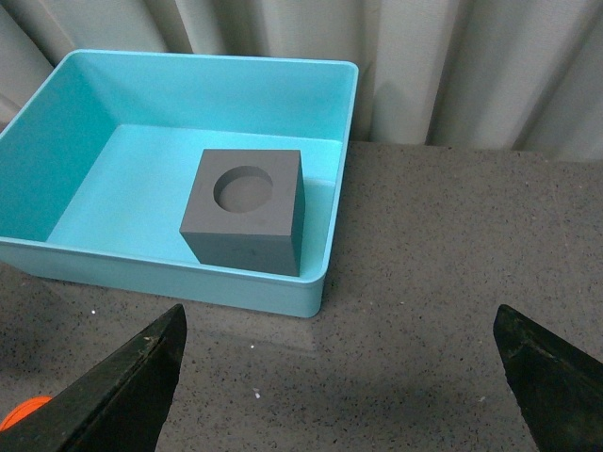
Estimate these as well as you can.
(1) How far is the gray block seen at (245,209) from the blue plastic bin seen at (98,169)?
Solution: 24.5 centimetres
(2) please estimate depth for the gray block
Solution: 31.2 centimetres
